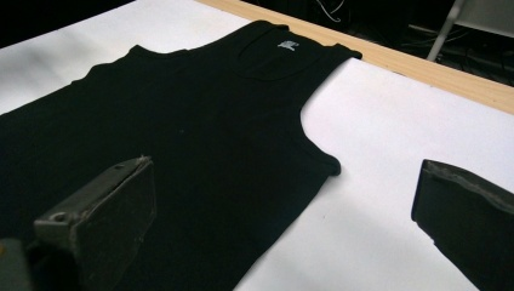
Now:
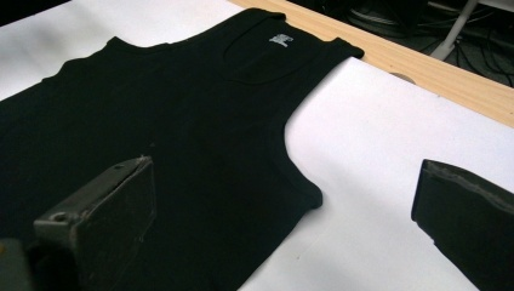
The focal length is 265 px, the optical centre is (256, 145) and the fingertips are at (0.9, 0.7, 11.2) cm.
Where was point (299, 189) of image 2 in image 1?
[319, 160]
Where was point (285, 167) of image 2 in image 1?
[304, 144]
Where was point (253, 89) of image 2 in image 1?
[268, 84]
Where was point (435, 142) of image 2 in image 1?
[433, 122]
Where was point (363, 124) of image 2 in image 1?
[368, 109]
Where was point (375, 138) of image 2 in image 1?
[380, 120]
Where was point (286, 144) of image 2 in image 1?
[303, 127]
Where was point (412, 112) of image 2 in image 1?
[410, 99]
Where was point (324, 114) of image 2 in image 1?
[333, 102]
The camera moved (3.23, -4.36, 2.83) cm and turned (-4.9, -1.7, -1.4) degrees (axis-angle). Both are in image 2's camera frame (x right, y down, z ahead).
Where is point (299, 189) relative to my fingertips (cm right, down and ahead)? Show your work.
Same point in image 1: (319, 160)
Lens distortion: small
Corrected for the turn = (319, 160) rotated by (4.9, 1.7, 1.4) degrees = (327, 139)
Shift in y = 139 - 189 = -50 px
Pixels from centre = 139 - 145 = -6 px
Depth = (focal length * move down - pixels from centre * move ahead) / shift = (265 * (-4.36) - (-6) * 2.83) / (-50) = (-1155.4 - (-16.98)) / (-50) = -1138.42 / (-50) = 22.8 cm
Right of the camera = (x - centre x) * depth / focal length = (299 - 256) * 22.8 / 265 = 3.7 cm
Down from the camera = (y - centre y) * depth / focal length = (189 - 145) * 22.8 / 265 = 3.8 cm
From the fingertips = (right, down, depth) - fingertips = (3.7, 3.8, 22.8) - (0.9, 0.7, 11.2) = (2.8, 3.1, 11.6) cm
Between the fingers? no
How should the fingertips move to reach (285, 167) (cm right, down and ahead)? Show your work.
Same point in image 1: (304, 144)
Lens distortion: small
Corrected for the turn = (304, 144) rotated by (4.9, 1.7, 1.4) degrees = (313, 122)
Shift in y = 122 - 167 = -45 px
Pixels from centre = 122 - 145 = -23 px
Depth = (focal length * move down - pixels from centre * move ahead) / shift = (265 * (-4.36) - (-23) * 2.83) / (-45) = (-1155.4 - (-65.09)) / (-45) = -1090.31 / (-45) = 24.2 cm
Right of the camera = (x - centre x) * depth / focal length = (285 - 256) * 24.2 / 265 = 2.6 cm
Down from the camera = (y - centre y) * depth / focal length = (167 - 145) * 24.2 / 265 = 2.0 cm
From the fingertips = (right, down, depth) - fingertips = (2.6, 2.0, 24.2) - (0.9, 0.7, 11.2) = (1.7, 1.3, 13.0) cm
Between the fingers? no
